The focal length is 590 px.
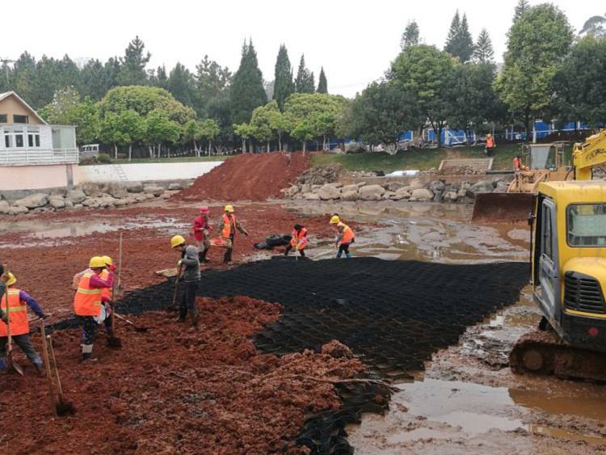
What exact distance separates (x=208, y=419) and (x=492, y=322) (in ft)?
19.8

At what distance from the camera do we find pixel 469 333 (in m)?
9.73

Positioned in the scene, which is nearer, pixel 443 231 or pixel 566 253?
pixel 566 253

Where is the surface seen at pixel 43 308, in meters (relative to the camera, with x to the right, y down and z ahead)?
(-5.27, 1.64, 11.88)

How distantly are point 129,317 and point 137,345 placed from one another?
160cm

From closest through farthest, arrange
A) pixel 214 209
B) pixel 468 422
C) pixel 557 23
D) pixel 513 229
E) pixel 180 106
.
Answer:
pixel 468 422 → pixel 513 229 → pixel 214 209 → pixel 557 23 → pixel 180 106

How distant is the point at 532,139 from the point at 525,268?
33.9m

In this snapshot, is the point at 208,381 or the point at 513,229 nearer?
the point at 208,381

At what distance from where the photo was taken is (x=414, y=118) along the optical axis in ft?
144

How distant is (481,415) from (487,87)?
3927 centimetres

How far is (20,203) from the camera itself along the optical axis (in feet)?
110

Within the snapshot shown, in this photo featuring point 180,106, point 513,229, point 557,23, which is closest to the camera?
point 513,229

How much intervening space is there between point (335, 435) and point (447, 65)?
4510 centimetres

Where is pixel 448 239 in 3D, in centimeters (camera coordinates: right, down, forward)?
(528, 44, 2119)

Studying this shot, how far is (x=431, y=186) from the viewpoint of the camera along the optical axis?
116ft

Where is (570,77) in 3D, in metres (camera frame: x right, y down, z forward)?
(17.12, -9.61, 37.44)

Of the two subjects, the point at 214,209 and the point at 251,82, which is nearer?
the point at 214,209

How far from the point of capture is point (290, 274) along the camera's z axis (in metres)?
14.0

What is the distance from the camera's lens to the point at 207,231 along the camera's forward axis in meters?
15.6

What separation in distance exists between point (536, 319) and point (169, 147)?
5801 cm

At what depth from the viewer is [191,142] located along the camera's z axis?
6531cm

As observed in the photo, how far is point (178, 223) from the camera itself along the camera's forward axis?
88.2 ft

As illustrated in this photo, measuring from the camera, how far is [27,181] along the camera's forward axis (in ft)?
119
